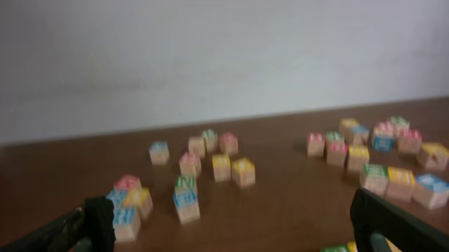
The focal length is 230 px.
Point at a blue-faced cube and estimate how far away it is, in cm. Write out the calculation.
Position in the image: (431, 192)
Endpoints: (428, 208), (434, 175)
Span in the image = √((434 − 428)² + (208 − 175)²) = 34 px
Actual span ≈ 4.8 cm
Distance from the camera = focal length × actual span ÷ span in the image = 230 × 4.8 ÷ 34 = 32.5 cm
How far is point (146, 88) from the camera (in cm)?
58.6
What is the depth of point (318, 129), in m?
0.553
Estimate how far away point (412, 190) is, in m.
0.324
